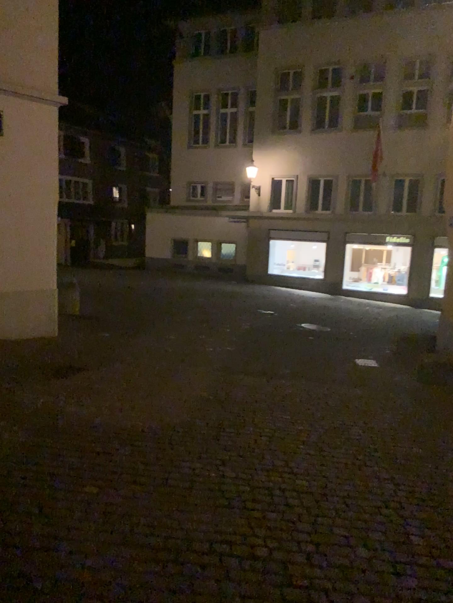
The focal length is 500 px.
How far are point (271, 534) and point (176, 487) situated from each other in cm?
74

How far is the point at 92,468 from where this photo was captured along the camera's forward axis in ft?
11.3

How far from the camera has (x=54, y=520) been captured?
9.06 feet

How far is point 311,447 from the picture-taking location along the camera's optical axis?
13.8ft

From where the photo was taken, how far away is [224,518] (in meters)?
2.93

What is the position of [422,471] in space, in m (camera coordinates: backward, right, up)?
(-3.88, 1.52, -1.36)

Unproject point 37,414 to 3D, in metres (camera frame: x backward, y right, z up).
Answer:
(-4.38, -1.64, -1.04)

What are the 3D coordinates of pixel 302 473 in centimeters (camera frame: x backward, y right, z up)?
(-366, 56, -130)

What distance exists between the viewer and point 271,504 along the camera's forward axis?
315 centimetres

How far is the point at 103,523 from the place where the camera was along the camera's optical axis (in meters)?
2.77

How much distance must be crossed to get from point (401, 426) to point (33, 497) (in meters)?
3.42

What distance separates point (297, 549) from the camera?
8.78 feet

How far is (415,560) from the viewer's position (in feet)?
8.79

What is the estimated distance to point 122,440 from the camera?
13.1 ft
